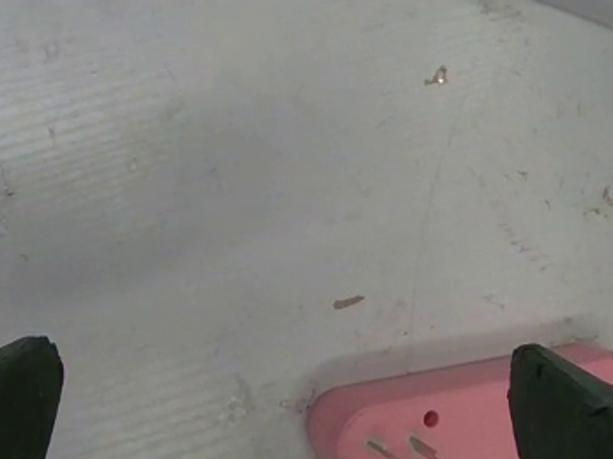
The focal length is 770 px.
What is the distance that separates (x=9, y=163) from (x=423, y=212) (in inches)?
5.87

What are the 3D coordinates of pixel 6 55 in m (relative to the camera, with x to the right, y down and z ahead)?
(-0.094, -0.054, 0.241)

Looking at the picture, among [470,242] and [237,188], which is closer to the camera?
[237,188]

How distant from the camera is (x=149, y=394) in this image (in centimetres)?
26.1

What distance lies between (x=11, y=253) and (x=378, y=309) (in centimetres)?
13.2

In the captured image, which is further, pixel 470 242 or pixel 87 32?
pixel 470 242

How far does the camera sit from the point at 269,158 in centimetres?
27.3

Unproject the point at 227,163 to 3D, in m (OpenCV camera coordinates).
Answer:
(-0.027, -0.023, 0.268)

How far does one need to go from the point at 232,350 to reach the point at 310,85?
0.10m

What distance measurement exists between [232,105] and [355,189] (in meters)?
0.06

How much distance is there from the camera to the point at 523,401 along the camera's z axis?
13.7cm

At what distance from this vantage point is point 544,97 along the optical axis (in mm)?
313

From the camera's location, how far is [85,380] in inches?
9.97

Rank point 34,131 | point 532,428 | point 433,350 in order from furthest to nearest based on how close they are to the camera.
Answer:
1. point 433,350
2. point 34,131
3. point 532,428

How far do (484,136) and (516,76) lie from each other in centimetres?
2.8

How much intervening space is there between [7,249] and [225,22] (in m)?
0.10

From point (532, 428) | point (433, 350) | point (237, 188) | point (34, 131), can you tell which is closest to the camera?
point (532, 428)

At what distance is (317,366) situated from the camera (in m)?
0.28

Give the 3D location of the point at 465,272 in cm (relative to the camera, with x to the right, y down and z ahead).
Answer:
(6.3, 1.7, 30.3)

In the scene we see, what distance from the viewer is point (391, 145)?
0.949 ft

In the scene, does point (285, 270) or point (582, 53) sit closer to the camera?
point (285, 270)

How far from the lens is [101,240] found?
0.831 ft

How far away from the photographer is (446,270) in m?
0.30
